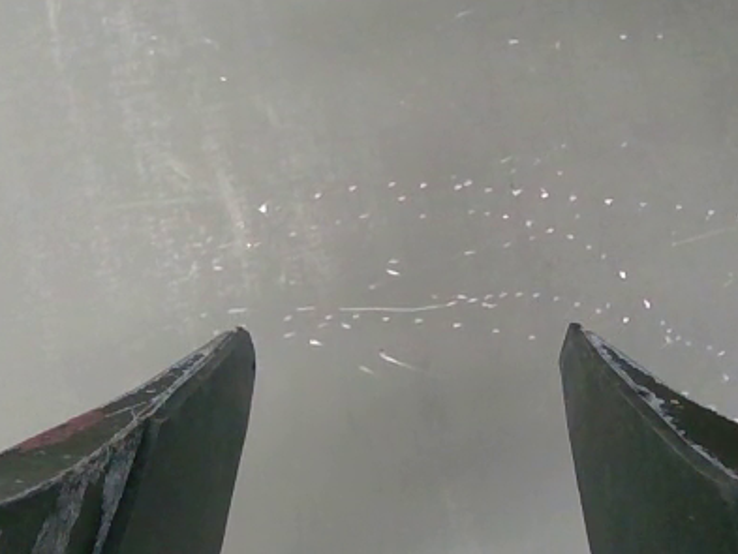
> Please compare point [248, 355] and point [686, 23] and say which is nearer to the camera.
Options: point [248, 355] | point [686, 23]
point [248, 355]
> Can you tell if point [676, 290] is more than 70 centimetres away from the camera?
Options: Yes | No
No
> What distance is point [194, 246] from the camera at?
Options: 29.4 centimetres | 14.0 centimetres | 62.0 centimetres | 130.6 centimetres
29.4 centimetres
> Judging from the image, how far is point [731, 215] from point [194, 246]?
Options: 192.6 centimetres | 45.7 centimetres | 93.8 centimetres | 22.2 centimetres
22.2 centimetres
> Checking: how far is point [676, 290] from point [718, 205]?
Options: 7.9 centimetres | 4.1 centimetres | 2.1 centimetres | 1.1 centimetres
4.1 centimetres
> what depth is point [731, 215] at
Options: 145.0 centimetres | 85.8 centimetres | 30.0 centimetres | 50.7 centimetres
30.0 centimetres
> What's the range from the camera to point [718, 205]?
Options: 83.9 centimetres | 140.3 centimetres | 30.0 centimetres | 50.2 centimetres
30.0 centimetres
